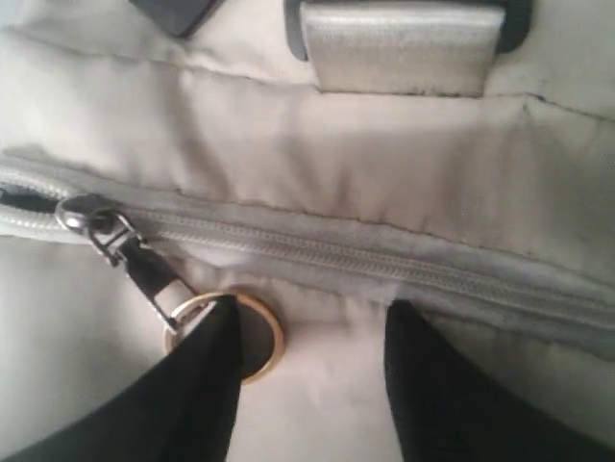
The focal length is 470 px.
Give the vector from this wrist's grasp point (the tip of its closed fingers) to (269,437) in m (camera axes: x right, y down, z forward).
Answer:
(-0.011, 0.026, 0.002)

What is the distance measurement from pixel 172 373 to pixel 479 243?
0.223ft

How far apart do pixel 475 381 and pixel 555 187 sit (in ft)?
0.149

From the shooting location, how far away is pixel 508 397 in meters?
0.075

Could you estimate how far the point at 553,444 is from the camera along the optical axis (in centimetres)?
6.2

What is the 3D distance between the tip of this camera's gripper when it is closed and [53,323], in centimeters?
6.7

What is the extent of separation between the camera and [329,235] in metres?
0.109

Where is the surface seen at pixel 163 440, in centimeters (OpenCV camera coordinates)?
(-1.9, 3.1, 6.4)

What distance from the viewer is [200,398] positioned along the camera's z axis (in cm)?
8.2

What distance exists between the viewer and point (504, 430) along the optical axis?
66 mm

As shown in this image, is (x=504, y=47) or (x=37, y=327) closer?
(x=504, y=47)

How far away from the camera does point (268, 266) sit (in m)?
0.111

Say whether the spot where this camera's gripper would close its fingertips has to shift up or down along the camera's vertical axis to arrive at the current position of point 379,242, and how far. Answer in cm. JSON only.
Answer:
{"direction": "up", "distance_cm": 2.5}

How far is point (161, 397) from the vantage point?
76 millimetres

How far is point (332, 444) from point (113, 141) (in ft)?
0.296

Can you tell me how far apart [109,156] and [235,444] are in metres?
0.079

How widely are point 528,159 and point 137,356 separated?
10.5 centimetres

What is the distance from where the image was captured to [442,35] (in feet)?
0.293

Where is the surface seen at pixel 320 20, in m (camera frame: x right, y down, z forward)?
(0.003, -0.036, 0.092)

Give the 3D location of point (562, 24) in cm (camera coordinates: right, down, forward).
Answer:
(5.1, -3.7, 9.5)

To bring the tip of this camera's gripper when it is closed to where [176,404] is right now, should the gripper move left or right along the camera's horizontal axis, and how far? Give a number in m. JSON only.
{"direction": "left", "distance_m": 0.022}

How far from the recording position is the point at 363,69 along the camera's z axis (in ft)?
0.328

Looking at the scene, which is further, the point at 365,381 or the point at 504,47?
the point at 365,381

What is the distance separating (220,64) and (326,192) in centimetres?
4.1
